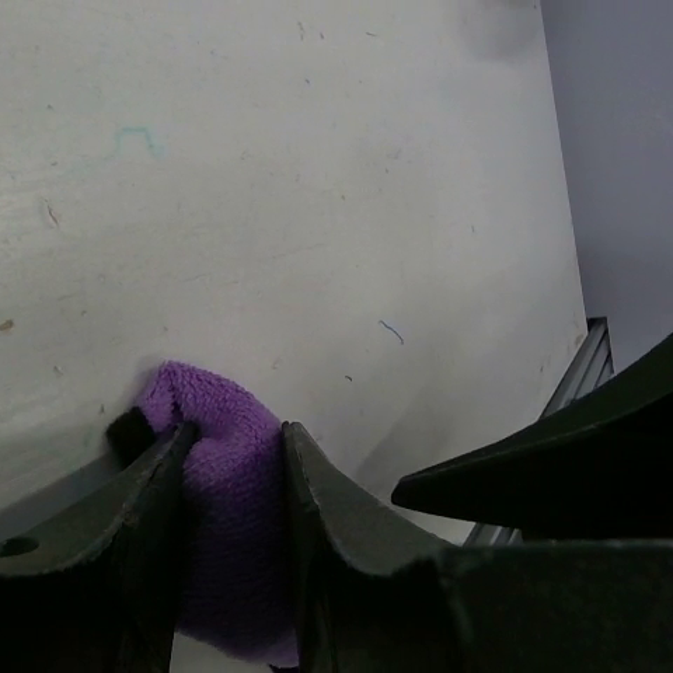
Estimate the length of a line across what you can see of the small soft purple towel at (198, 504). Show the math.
Real size ≈ 6.8 cm
Edge pixels: (189, 366), (209, 643)
Size in the image = √((209 − 189)² + (643 − 366)²) = 278 px
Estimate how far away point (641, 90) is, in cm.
55.8
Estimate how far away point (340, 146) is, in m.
0.232
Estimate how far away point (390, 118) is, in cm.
27.0
